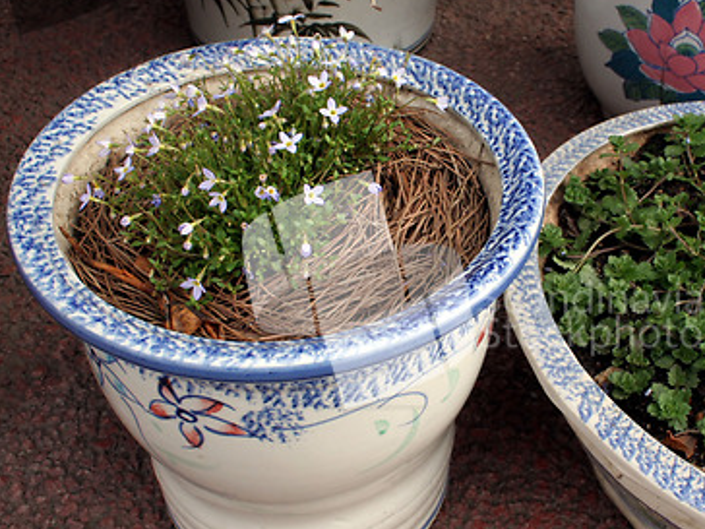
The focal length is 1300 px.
From one end to the other, the blue speckled rim at (283, 353) is roughly 346 mm.
Of the blue speckled rim at (283, 353) and the pot base at (312, 526), the more remote from the camera is the pot base.
The white flowering plant sits 899 mm from the camera.
As the crow flies, the pot base at (312, 526) to the blue speckled rim at (283, 353) is 242 mm.
